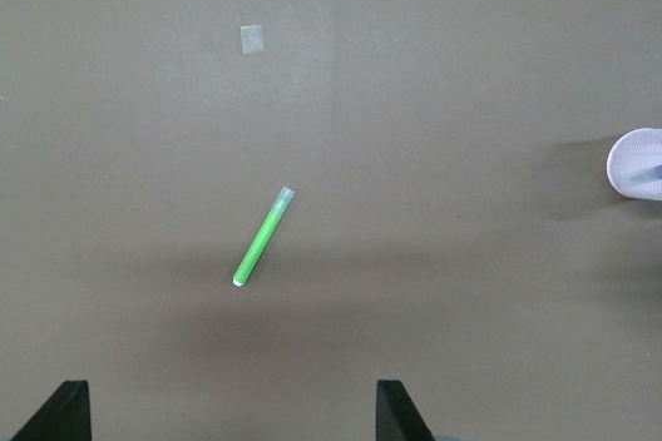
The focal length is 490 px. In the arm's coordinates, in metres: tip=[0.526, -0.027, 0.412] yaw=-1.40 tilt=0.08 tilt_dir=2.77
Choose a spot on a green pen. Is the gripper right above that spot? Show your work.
Green pen: pixel (261, 237)
Where the gripper would land: (271, 203)
Gap right in the image ≈ -0.012 m
Gap up in the image ≈ -0.040 m
Image right, in the arm's axes = (cos(yaw), sin(yaw)) = (cos(-1.40), sin(-1.40)) = (0.170, -0.985)
Image up, in the arm's axes = (-sin(yaw), cos(yaw)) = (0.985, 0.170)
Move = gap right × image right + gap up × image up = -0.012 × (0.170, -0.985) + (-0.040) × (0.985, 0.170) = (-0.041, 0.005) m
Target = tip + move = (0.526, -0.027) + (-0.041, 0.005) = (0.485, -0.022) m
Length of the move = √((-0.041)² + 0.005²) = 0.041 m
Lined up (within 0.02 m)? 0.041 ≥ 0.02, so no
